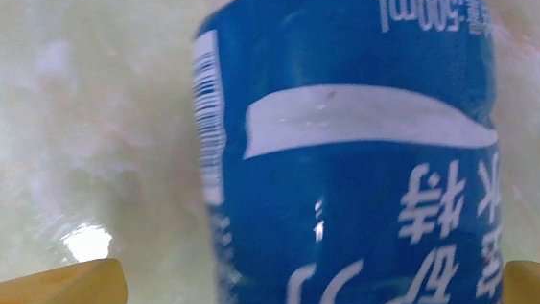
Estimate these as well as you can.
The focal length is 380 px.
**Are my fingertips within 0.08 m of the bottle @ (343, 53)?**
Yep

